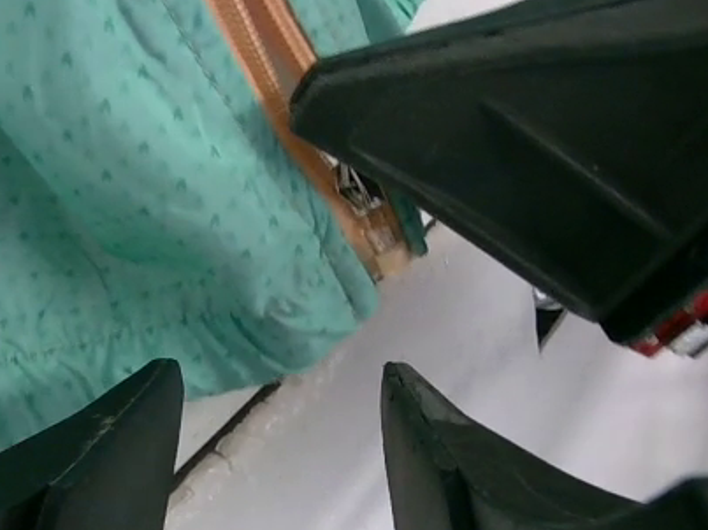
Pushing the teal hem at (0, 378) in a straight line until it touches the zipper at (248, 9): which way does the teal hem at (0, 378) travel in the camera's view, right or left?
right
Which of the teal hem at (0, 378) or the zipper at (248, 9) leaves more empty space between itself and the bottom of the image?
the zipper
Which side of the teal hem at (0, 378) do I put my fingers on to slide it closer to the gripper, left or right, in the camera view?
left
